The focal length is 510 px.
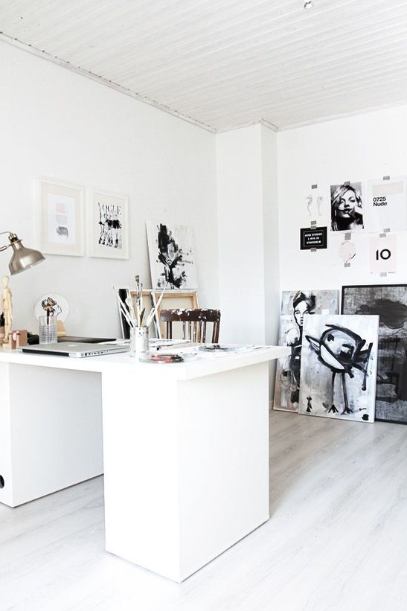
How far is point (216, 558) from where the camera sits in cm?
199

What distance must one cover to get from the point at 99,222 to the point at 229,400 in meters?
1.90

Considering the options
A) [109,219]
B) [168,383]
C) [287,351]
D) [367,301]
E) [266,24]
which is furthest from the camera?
[367,301]

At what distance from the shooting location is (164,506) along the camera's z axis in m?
1.85

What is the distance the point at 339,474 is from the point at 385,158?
8.71 feet

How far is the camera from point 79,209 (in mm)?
3353

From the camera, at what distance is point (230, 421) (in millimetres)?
2084

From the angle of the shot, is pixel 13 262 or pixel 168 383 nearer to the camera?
pixel 168 383

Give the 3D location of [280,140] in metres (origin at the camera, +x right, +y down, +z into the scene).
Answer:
(0.72, -1.53, 4.73)

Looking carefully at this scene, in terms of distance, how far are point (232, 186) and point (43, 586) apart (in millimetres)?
3627

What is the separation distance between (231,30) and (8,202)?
165cm

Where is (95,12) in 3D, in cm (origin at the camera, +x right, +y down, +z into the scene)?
(-58, -158, 275)

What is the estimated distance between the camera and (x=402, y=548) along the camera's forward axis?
2.04 metres

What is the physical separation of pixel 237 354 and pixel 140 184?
2.20 meters

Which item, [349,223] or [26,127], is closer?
[26,127]

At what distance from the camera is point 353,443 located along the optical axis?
11.4 feet

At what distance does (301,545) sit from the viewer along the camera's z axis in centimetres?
208

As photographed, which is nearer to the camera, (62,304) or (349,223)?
(62,304)

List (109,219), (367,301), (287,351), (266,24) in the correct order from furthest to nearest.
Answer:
(367,301) → (109,219) → (266,24) → (287,351)

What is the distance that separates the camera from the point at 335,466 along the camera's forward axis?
300cm

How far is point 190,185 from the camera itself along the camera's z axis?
14.4 feet

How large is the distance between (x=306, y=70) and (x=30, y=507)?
3.24 meters

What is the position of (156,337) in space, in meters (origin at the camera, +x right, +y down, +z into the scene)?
(-0.36, 0.25, 3.94)
